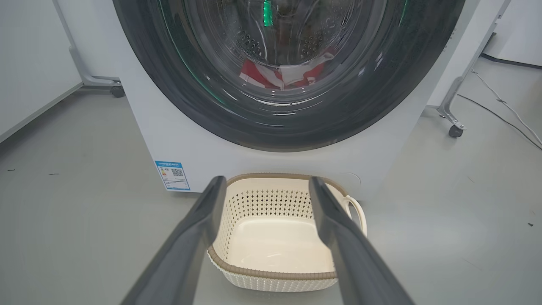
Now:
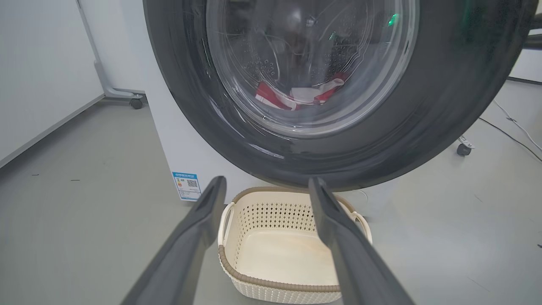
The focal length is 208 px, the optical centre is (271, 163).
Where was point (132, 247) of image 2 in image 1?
[117, 241]
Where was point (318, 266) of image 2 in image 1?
[312, 252]
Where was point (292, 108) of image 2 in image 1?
[280, 87]
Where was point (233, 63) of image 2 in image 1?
[213, 37]
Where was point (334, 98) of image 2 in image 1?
[324, 74]
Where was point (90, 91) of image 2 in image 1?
[67, 79]
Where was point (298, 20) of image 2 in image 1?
out of view
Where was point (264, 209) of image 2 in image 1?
[254, 197]
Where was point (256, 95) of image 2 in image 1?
[242, 75]
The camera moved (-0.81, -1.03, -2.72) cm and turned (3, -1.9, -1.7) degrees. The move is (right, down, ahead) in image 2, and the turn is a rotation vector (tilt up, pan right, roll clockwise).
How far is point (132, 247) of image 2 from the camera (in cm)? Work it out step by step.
In image 1: (117, 241)
Lens distortion: too large to triangulate
Depth by eye ≈ 52.7 cm
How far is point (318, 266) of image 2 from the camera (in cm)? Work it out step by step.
In image 1: (312, 252)
Lens distortion: small
Corrected for the turn = (312, 252) rotated by (-3, 1.9, 1.7) degrees = (317, 267)
Shift in x = 317 − 318 = -1 px, too small to triangulate
Depth by eye ≈ 51.6 cm
